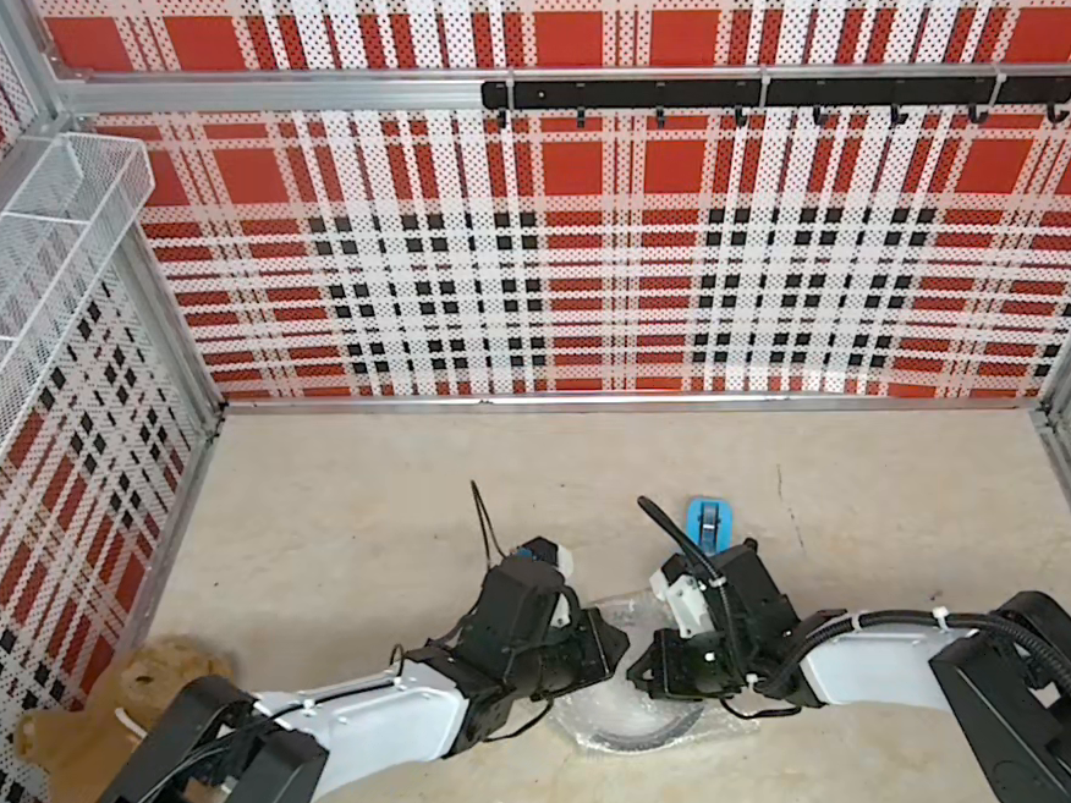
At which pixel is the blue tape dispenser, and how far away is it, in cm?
(709, 523), 104.6 cm
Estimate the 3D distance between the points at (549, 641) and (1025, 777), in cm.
40.4
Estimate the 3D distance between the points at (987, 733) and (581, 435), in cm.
75.3
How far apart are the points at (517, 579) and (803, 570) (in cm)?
46.8
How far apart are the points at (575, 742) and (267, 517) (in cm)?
50.1
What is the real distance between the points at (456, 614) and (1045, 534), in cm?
72.0
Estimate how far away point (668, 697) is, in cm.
86.8
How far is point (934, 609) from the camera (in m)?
0.592
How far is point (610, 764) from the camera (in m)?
0.910
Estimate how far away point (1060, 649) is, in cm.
54.7
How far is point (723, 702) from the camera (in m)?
0.863
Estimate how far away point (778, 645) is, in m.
0.741
